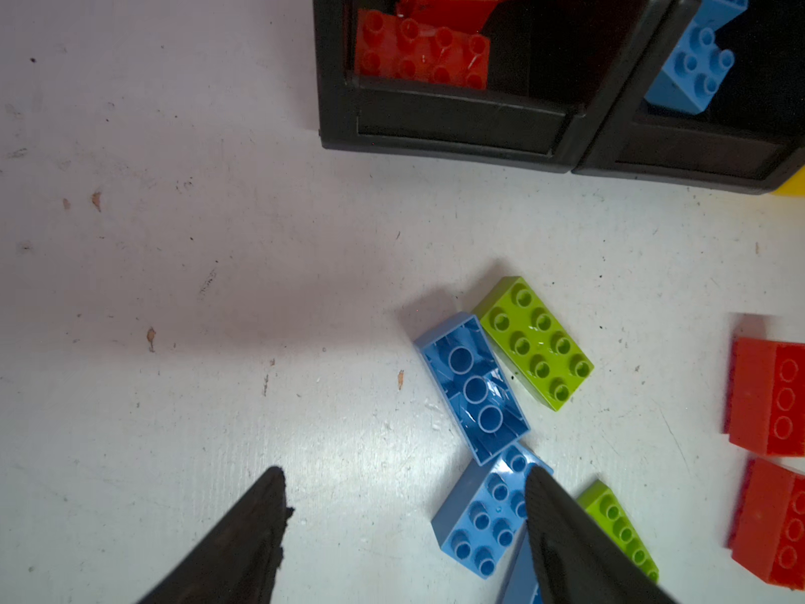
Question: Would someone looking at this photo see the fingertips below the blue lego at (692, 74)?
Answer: Yes.

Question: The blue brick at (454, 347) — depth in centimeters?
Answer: About 16.4 centimetres from the camera.

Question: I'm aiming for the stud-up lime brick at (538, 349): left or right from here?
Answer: I'm going with right.

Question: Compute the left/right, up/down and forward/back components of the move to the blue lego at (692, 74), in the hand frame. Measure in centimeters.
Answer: 15.8 centimetres right, 10.7 centimetres up and 15.0 centimetres forward, gripper frame.

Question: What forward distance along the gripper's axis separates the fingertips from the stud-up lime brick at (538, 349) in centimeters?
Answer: About 8.4 centimetres.

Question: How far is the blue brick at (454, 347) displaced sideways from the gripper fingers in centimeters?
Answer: 2.6 centimetres right, approximately.

